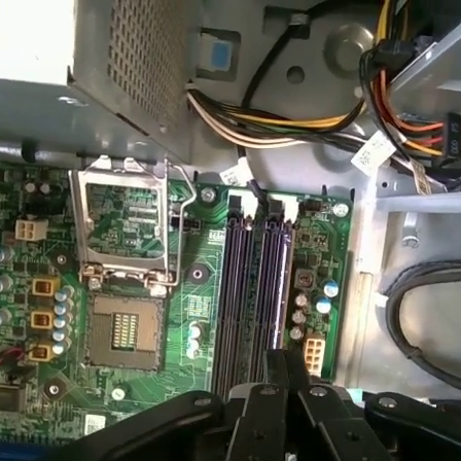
Q1. How wide should I open the fingers to get around the bare processor socket?
A1. 0.040 metres

Q2. Depth estimate for the bare processor socket, please.
A2. 0.224 metres

